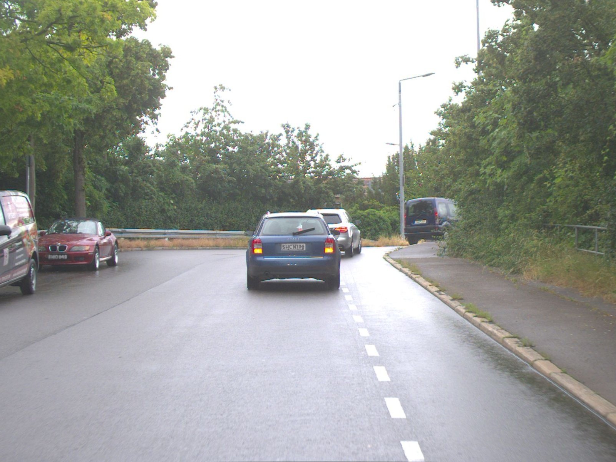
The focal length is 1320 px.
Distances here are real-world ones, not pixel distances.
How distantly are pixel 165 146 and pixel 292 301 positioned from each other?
112ft

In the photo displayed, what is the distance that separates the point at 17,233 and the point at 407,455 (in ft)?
46.8

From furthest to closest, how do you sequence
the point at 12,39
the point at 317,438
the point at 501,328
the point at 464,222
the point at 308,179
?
1. the point at 308,179
2. the point at 464,222
3. the point at 12,39
4. the point at 501,328
5. the point at 317,438

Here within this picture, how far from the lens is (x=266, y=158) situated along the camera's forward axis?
60855 mm

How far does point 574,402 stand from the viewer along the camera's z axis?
1091cm

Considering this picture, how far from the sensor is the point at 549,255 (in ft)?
83.4

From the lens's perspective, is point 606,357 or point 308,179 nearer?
point 606,357

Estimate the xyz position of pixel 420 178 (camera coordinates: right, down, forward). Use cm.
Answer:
(632, -292, 7416)

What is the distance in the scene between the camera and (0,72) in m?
28.7

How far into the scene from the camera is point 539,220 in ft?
88.3

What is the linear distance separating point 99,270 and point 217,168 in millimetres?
26701

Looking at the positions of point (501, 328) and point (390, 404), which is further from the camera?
point (501, 328)

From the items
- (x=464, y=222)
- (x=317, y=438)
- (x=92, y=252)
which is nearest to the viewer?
(x=317, y=438)

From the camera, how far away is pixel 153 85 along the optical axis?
43.0m

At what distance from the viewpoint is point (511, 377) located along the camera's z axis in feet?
40.5

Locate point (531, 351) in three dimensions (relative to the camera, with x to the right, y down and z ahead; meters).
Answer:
(2.38, 1.27, 13.99)

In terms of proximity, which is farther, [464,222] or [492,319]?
[464,222]

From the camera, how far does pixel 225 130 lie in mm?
60140

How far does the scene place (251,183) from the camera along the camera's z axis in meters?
61.6

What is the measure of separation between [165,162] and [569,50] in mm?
35097

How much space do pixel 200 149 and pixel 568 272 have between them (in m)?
38.6

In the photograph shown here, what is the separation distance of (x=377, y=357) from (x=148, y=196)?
4183 centimetres

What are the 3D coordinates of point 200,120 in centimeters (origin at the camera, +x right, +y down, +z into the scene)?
(-495, -507, 6099)
